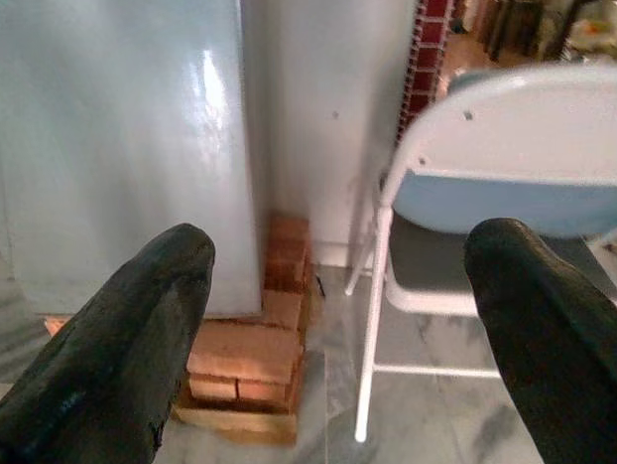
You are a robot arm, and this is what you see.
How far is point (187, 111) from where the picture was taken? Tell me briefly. Roughly 22 in from the viewpoint.
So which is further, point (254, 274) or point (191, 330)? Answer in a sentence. The farther one is point (254, 274).
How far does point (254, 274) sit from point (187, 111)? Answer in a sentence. I'd say 13 in.
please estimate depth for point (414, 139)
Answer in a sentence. That's 18 in.
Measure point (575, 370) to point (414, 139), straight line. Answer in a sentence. That's roughly 17 in.
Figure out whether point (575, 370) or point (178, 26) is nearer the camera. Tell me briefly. Closer: point (575, 370)
